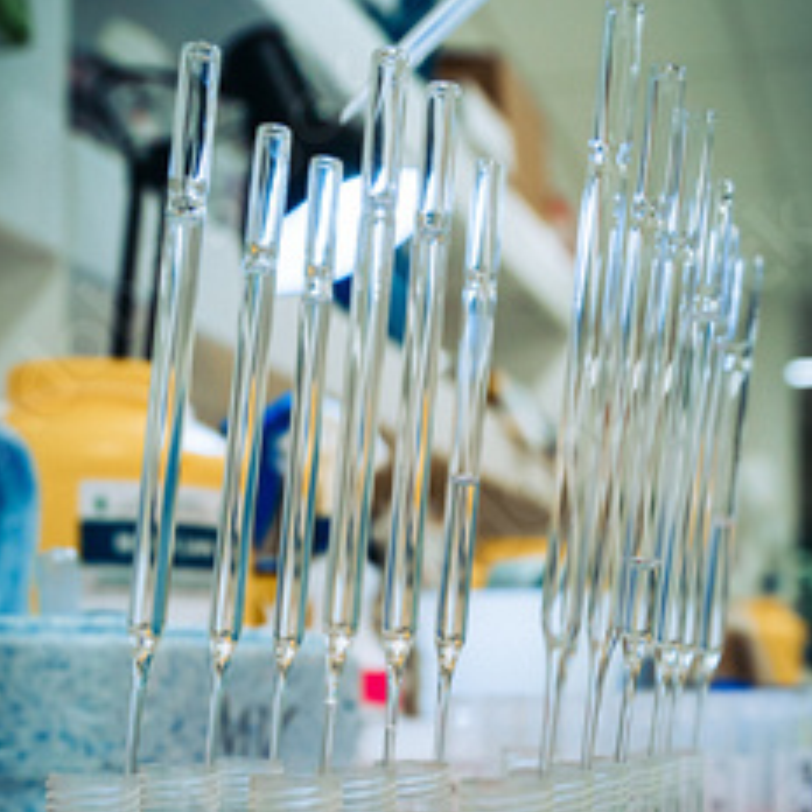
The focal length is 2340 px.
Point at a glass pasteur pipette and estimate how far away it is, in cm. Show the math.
Location: (589, 358)
Endpoints: (547, 764), (624, 1)
Span in pixels = sqrt((624 - 547)^2 + (764 - 1)^2) = 767 px
Physical span ≈ 15.0 cm
Depth = focal length * physical span / span in pixels = 2340 * 15.0 / 767 = 45.8 cm
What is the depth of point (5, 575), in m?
0.698
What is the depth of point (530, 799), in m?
0.393
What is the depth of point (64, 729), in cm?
58.5
